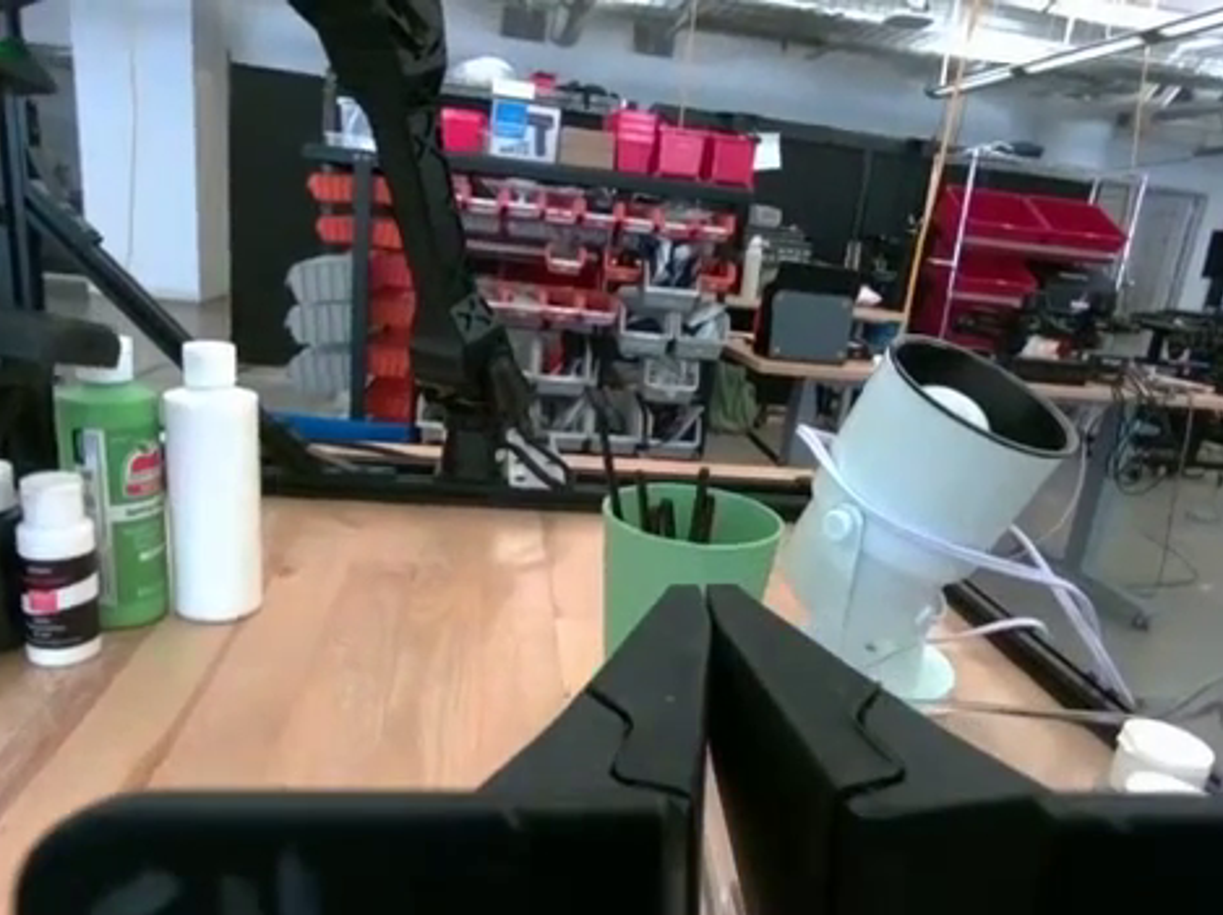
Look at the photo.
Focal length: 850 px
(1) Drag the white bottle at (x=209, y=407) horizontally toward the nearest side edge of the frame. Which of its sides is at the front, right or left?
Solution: Left.
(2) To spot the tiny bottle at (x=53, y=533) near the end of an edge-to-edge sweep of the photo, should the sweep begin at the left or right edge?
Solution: Right.
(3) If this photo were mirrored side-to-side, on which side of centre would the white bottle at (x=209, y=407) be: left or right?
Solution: Right.
